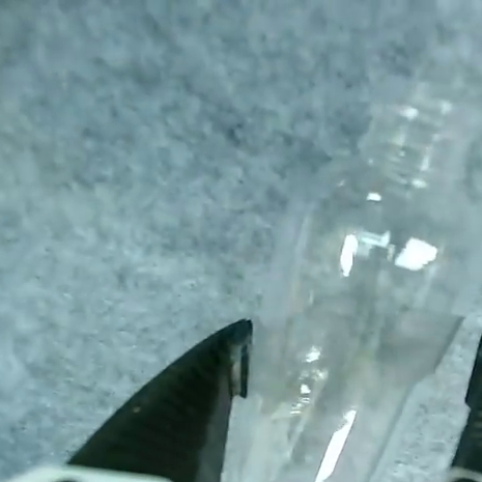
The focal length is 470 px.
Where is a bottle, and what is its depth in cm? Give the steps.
Pixel: (376, 268)
Edge pixels: (273, 273), (458, 325)
Span in the image = sqrt((458 - 273)**2 + (325 - 273)**2) = 192 px
Real span ~ 5.1 cm
Distance = focal length * real span / span in the image = 470 * 5.1 / 192 = 12.5 cm
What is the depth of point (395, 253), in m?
0.11
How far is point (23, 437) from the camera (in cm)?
17.1
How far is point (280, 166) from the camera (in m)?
0.11
